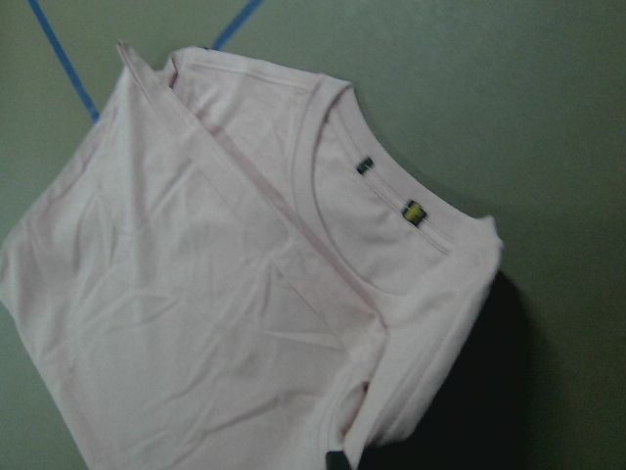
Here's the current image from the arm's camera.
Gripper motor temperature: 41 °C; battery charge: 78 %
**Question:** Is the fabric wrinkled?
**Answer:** Yes, the fabric has visible wrinkles.

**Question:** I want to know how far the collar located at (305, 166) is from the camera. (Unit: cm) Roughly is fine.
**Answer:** Depth: 33 centimetres.

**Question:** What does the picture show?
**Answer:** A pale pink shirt lies partly folded on a greenish-grey surface marked with blue lines.

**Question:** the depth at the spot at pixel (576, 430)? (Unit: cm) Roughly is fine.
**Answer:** That's 24 centimetres.

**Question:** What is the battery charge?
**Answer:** 78 %

